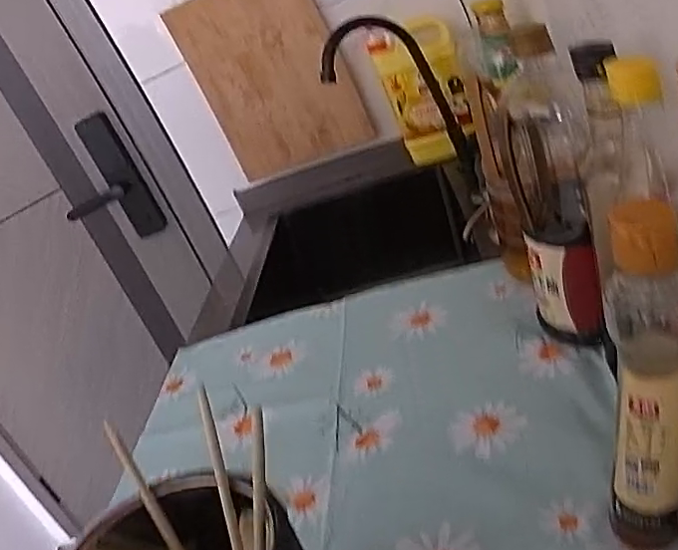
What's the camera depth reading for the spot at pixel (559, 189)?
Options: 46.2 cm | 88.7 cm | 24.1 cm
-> 46.2 cm
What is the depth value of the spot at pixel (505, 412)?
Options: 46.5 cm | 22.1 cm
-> 46.5 cm
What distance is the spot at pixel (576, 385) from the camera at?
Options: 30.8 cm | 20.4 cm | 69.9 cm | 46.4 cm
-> 46.4 cm
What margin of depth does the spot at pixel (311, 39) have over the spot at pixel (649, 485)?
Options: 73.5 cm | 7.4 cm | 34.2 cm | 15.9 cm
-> 73.5 cm
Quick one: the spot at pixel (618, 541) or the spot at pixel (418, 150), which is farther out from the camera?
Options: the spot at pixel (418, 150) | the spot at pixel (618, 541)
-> the spot at pixel (418, 150)
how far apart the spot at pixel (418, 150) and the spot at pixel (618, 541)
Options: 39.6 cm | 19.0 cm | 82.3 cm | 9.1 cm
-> 82.3 cm
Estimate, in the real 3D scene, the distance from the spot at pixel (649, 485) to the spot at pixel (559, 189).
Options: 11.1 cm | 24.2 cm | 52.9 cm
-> 24.2 cm
